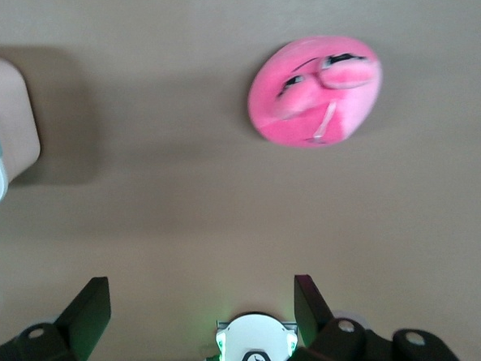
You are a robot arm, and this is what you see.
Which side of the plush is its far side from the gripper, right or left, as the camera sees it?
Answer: right
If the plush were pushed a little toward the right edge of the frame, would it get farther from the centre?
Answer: yes
